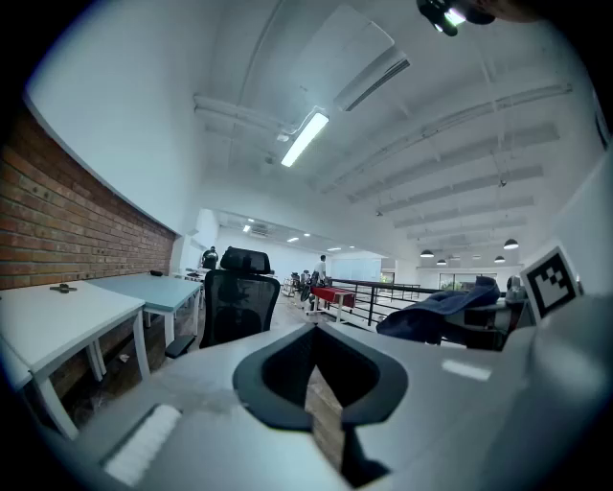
| depth to the spot at pixel (321, 157) | 2.66 m |
| depth to the spot at pixel (229, 229) | 4.82 m |
| depth to the chair located at (238, 301) | 0.90 m |
| depth to the spot at pixel (328, 155) | 2.59 m |
| depth to the spot at pixel (287, 119) | 1.63 m |
